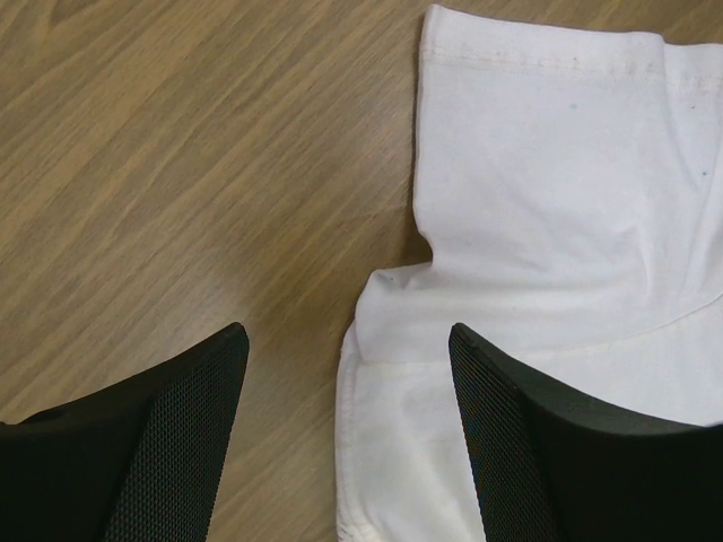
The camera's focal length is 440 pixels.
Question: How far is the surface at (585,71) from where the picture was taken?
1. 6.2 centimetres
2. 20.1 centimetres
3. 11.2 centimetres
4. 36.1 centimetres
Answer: 2

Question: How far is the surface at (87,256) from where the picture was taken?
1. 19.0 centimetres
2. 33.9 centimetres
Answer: 1

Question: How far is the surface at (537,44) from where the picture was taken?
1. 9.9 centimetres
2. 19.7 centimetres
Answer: 2

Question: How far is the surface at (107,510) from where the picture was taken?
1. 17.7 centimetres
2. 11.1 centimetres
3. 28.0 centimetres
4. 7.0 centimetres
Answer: 4

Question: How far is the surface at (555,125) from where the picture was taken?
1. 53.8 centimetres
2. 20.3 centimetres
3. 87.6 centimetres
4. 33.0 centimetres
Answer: 2

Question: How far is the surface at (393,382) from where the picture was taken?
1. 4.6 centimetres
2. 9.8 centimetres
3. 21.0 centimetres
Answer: 3

